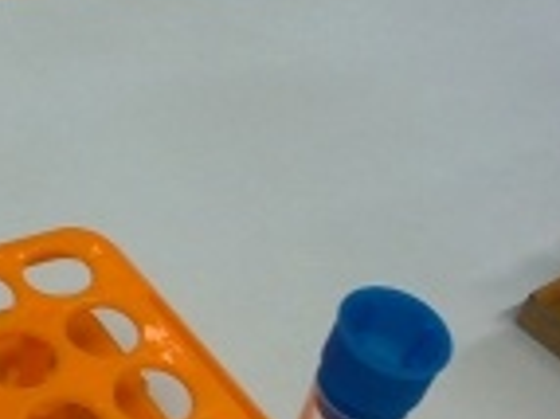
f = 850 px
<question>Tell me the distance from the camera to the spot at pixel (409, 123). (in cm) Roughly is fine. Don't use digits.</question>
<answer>Forty-three centimetres.</answer>
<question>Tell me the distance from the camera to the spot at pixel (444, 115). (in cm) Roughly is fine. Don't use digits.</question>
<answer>Forty-five centimetres.</answer>
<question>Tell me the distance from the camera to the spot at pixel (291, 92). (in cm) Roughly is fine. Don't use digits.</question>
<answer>Forty-three centimetres.</answer>
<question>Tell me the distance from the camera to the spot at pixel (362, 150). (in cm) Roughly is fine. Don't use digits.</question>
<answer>Forty centimetres.</answer>
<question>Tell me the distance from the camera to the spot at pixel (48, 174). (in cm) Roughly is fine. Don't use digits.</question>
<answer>Thirty-three centimetres.</answer>
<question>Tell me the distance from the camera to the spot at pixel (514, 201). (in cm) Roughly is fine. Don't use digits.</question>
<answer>Forty centimetres.</answer>
